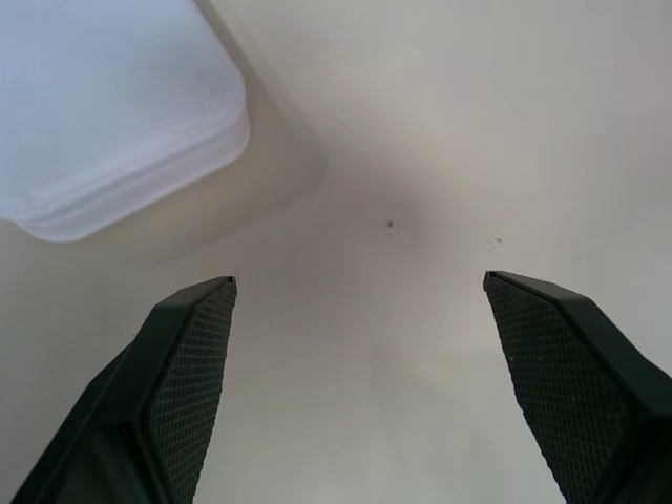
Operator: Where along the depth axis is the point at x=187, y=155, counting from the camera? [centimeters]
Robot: Maybe 14.8 centimeters.
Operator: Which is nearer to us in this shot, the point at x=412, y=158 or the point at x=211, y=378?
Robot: The nearer one is the point at x=211, y=378.
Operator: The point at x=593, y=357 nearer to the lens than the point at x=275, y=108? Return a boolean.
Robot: True
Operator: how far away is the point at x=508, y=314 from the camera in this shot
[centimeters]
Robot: 9.1 centimeters.
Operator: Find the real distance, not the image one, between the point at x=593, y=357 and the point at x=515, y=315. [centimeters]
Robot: About 2.5 centimeters.
